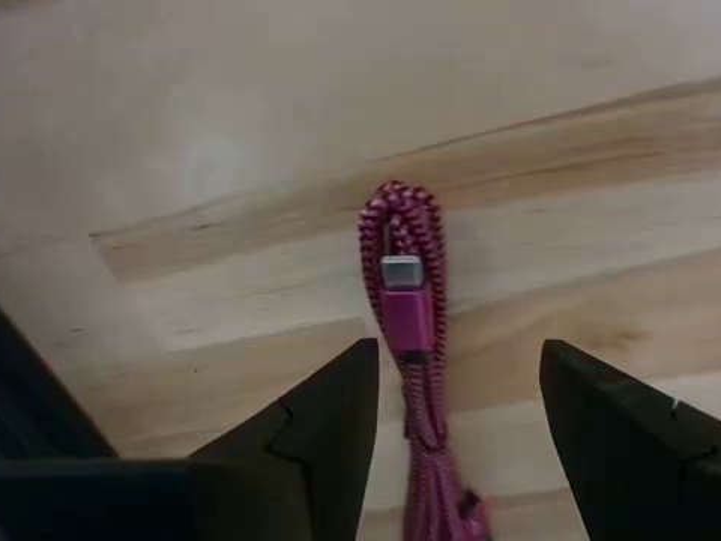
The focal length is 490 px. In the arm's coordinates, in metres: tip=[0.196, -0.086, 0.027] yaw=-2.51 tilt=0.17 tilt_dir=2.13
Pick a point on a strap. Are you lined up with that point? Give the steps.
Strap: at (412, 301)
Going straight down, the gripper lands at: (450, 246)
Error right in the picture ≈ -0.012 m
Error up in the picture ≈ -0.006 m
Picture right, in the arm's axes = (cos(yaw), sin(yaw)) = (cos(-2.51), sin(-2.51)) = (-0.807, -0.590)
Picture up, in the arm's axes = (-sin(yaw), cos(yaw)) = (0.590, -0.807)
Move = error right · picture right + error up · picture up = -0.012 · (-0.807, -0.590) + (-0.006) · (0.590, -0.807) = (0.006, 0.012) m
Goal = tip + move = (0.196, -0.086) + (0.006, 0.012) = (0.202, -0.074) m
Distance to move = √(0.006² + 0.012²) = 0.013 m
Lined up (within 0.02 m)? 0.013 < 0.02, so yes
